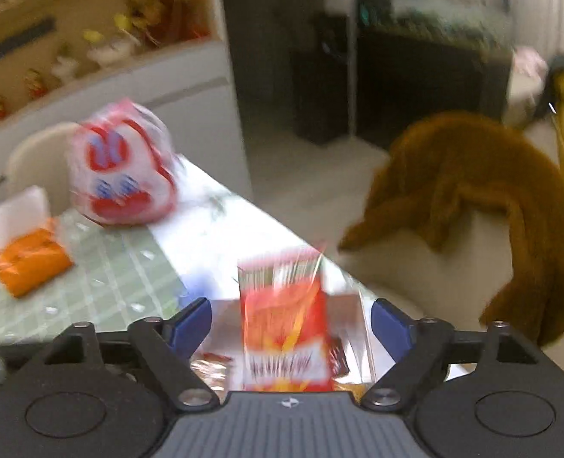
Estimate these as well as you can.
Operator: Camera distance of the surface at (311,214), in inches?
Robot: About 72.0 inches.
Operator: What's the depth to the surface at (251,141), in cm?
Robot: 254.6 centimeters.
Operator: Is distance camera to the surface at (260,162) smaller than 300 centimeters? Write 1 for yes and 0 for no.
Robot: 1
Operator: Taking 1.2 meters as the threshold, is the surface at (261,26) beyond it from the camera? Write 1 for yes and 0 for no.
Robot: 1
